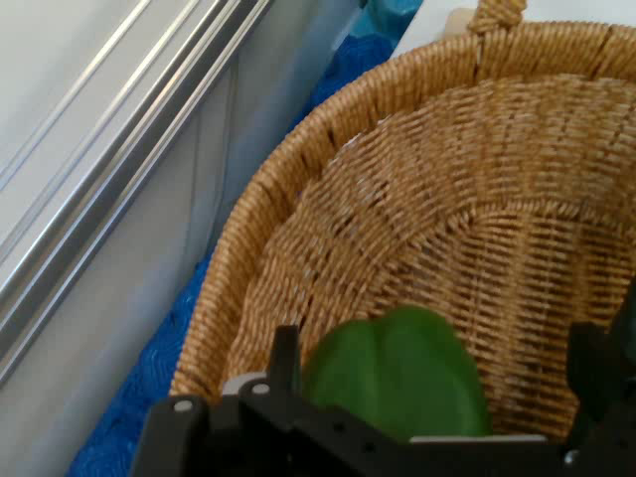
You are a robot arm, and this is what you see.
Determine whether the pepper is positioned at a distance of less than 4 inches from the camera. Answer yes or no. No
